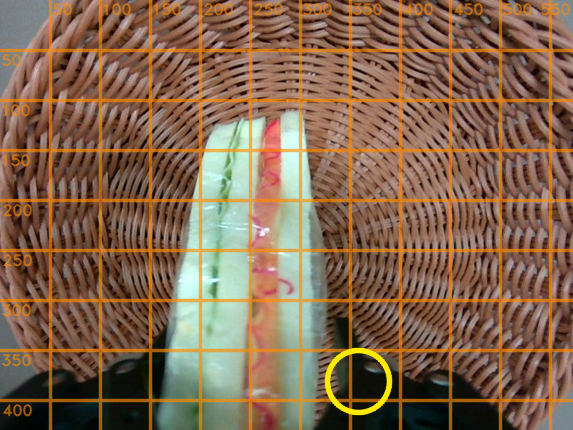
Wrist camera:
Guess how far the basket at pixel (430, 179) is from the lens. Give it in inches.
7.4 inches.
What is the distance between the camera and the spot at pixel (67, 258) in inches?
7.5 inches.
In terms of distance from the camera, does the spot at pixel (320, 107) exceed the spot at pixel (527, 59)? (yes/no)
Yes.
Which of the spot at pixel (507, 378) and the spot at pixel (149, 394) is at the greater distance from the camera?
The spot at pixel (507, 378).
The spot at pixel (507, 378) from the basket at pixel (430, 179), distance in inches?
4.4 inches.
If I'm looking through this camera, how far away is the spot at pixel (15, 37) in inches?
7.7 inches.
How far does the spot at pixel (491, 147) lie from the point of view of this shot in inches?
6.9 inches.
